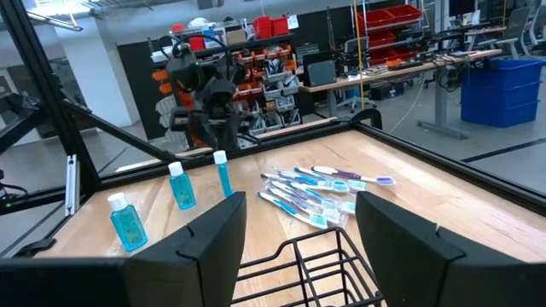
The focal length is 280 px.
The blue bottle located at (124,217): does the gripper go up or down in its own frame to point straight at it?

You'd move down.

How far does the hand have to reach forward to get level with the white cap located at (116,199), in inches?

Roughly 10.4 inches.

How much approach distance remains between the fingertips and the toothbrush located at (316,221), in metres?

The toothbrush located at (316,221) is 0.244 metres ahead.

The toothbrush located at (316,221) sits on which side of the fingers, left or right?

Right, no doubt.

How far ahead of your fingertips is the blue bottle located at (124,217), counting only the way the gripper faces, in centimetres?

Around 26.0 centimetres forward.

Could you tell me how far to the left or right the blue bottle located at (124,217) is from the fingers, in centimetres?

Probably 24.0 centimetres left.

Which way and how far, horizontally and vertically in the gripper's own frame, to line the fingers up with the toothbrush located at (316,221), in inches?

Go 1.9 inches right and 6.9 inches down.

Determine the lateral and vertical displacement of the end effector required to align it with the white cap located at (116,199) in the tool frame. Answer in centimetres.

It's 24.8 centimetres left and 15.0 centimetres down in the gripper's frame.

